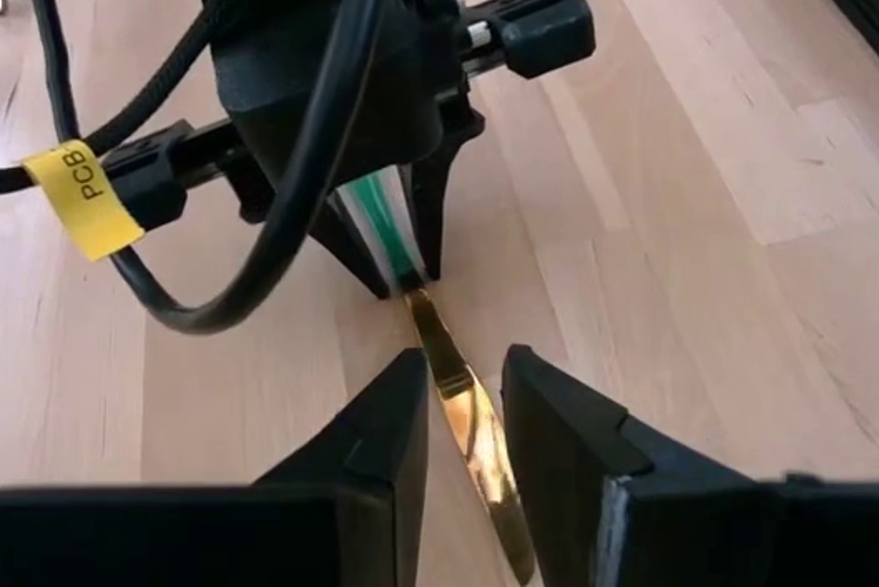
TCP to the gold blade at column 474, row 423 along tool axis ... 8.8 centimeters.
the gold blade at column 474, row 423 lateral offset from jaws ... 1.4 centimeters right.
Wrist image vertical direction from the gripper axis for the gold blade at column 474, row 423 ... Down.
